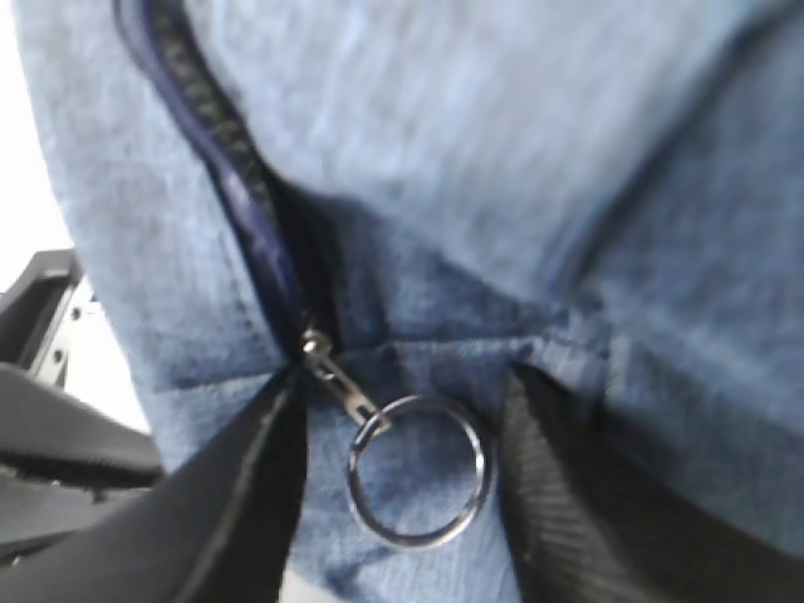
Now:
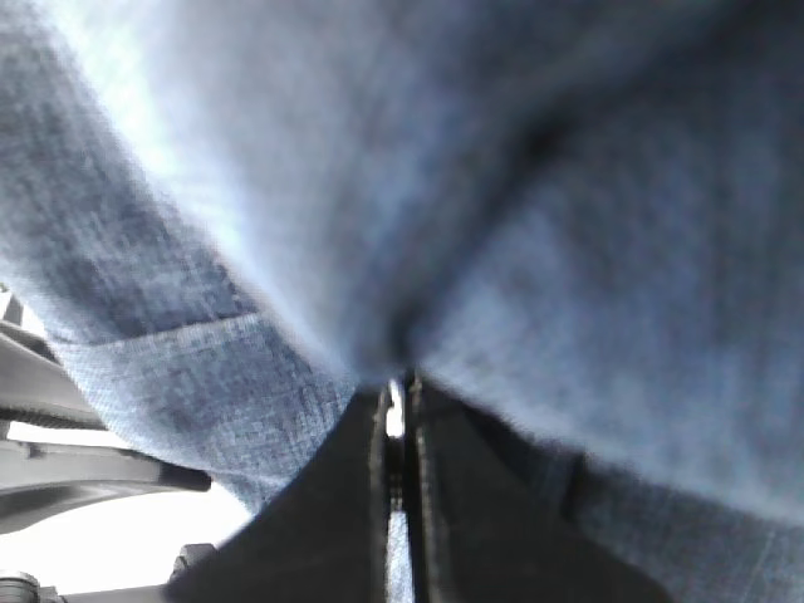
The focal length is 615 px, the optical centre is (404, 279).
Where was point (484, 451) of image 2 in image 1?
on the gripper
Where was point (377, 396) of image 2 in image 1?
on the gripper
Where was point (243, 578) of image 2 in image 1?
on the gripper
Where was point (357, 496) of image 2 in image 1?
on the gripper
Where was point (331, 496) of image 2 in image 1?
on the gripper
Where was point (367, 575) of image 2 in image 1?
on the gripper
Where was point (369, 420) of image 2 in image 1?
on the gripper
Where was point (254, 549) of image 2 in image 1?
on the gripper
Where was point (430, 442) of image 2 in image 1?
on the gripper
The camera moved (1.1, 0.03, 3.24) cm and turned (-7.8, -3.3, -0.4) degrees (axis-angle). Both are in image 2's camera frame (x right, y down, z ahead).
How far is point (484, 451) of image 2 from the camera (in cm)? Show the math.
Same point in image 1: it moves with the camera, so can't triangulate
Depth ≈ 8.7 cm
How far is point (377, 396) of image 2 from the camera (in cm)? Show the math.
Same point in image 1: it moves with the camera, so can't triangulate
Depth ≈ 10.1 cm
